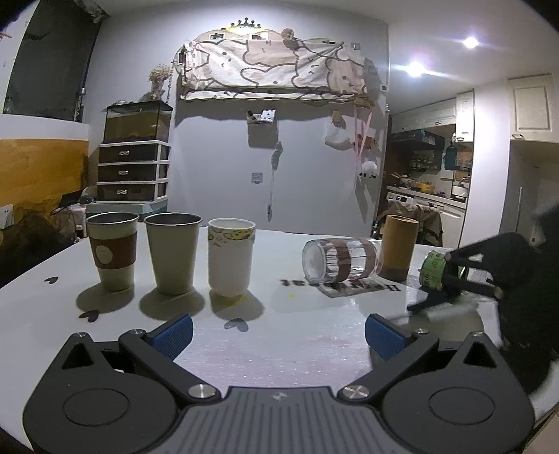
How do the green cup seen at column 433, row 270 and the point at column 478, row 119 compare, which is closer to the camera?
green cup seen at column 433, row 270

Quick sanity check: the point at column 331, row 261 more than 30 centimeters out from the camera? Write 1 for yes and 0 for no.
1

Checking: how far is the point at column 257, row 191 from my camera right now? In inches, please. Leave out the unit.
50.0

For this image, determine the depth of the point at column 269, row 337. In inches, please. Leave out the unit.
10.9

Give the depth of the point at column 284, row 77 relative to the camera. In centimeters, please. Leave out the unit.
105.4

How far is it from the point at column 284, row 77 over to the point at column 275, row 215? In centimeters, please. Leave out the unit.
71.2

